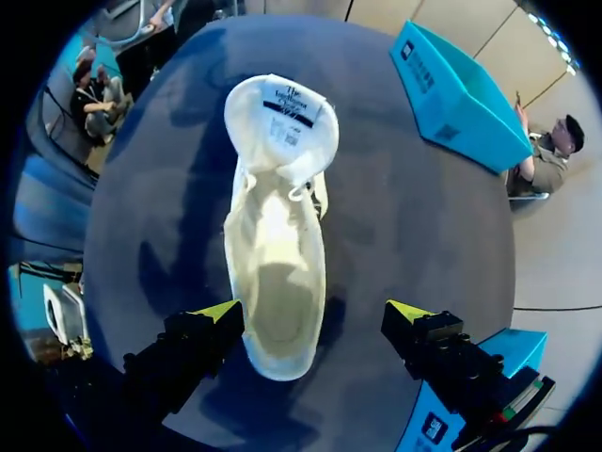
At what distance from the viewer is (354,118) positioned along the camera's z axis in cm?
29.3

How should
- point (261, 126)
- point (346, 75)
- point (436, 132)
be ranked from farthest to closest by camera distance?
point (346, 75) > point (436, 132) > point (261, 126)

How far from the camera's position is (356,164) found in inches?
10.81

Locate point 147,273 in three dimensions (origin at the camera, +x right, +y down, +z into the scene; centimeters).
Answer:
(-23.7, 5.9, 20.2)

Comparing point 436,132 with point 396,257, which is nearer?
point 396,257

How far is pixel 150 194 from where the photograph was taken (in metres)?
0.222

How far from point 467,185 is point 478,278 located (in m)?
0.187

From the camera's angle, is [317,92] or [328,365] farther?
[317,92]

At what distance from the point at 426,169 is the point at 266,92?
30.2cm

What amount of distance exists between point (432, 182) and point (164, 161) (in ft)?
1.467

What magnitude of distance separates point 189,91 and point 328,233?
39.0 cm

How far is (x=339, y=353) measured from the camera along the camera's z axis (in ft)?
0.728

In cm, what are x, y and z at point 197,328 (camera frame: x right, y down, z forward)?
(-4.8, 4.0, 6.4)

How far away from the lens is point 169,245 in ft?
0.707

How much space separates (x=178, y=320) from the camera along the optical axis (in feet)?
0.217

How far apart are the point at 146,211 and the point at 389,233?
1.184ft

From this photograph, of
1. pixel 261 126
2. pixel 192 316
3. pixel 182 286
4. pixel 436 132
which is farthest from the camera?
pixel 436 132

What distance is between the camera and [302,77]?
0.300m

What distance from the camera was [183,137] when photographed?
0.806 ft

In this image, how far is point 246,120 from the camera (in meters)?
0.112

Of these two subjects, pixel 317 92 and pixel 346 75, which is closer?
pixel 317 92

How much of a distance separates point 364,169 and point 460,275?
0.801ft

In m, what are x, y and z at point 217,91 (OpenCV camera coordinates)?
(-0.181, -0.262, 0.271)
